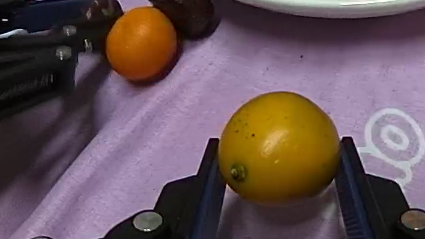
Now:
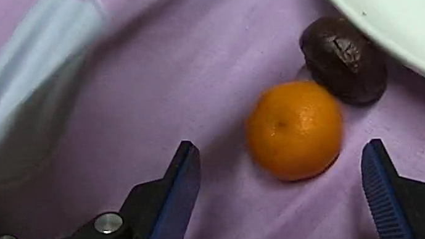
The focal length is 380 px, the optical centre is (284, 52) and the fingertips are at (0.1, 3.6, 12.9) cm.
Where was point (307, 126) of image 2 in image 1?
[142, 38]
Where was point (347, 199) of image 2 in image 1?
[184, 109]
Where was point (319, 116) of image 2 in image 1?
[154, 32]
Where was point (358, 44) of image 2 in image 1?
out of view
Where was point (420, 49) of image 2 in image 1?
out of view
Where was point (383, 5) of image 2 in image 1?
out of view
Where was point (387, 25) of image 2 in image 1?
out of view
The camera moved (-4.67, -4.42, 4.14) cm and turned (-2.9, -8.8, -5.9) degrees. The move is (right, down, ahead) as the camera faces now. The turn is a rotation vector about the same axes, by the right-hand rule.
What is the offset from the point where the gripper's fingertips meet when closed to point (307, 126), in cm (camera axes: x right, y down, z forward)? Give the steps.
Same point in image 1: (142, 38)
Lens distortion: small
With the camera's turn undone = (142, 38) rotated by (2.9, 8.8, 5.9) degrees = (208, 9)
Parallax in y = 9 − 126 = -117 px
Pixels from centre = 9 − 52 = -43 px
Depth = (focal length × move down − pixels from centre × move ahead) / parallax = (380 × (-4.42) − (-43) × 4.14) / (-117) = (-1679.6 − (-178.02)) / (-117) = -1501.58 / (-117) = 12.8 cm
Right of the camera = (x − centre x) × depth / focal length = (307 − 284) × 12.8 / 380 = 0.8 cm
Down from the camera = (y − centre y) × depth / focal length = (126 − 52) × 12.8 / 380 = 2.5 cm
Offset = (right, down, depth) − fingertips = (0.8, 2.5, 12.8) − (0.1, 3.6, 12.9) = (0.7, -1.1, -0.1) cm
Would the fingertips close on that exact spot? maybe
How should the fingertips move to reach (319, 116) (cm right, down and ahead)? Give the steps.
Same point in image 1: (154, 32)
Lens distortion: small
With the camera's turn undone = (154, 32) rotated by (2.9, 8.8, 5.9) degrees = (219, 4)
Parallax in y = 4 − 116 = -112 px
Pixels from centre = 4 − 52 = -48 px
Depth = (focal length × move down − pixels from centre × move ahead) / parallax = (380 × (-4.42) − (-48) × 4.14) / (-112) = (-1679.6 − (-198.72)) / (-112) = -1480.88 / (-112) = 13.2 cm
Right of the camera = (x − centre x) × depth / focal length = (319 − 284) × 13.2 / 380 = 1.2 cm
Down from the camera = (y − centre y) × depth / focal length = (116 − 52) × 13.2 / 380 = 2.2 cm
Offset = (right, down, depth) − fingertips = (1.2, 2.2, 13.2) − (0.1, 3.6, 12.9) = (1.1, -1.4, 0.3) cm
Would the fingertips close on that exact spot? maybe
